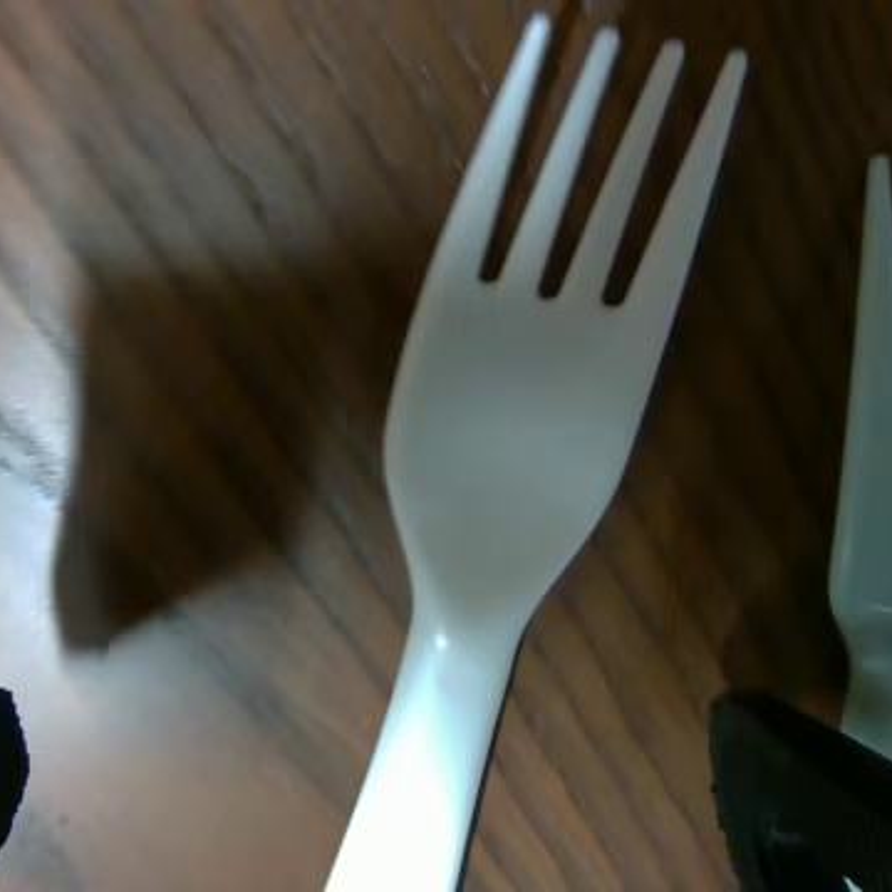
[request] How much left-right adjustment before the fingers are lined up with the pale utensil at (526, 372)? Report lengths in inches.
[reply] right by 0.8 in
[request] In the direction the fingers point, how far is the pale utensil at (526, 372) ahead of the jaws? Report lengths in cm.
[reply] approx. 1.1 cm
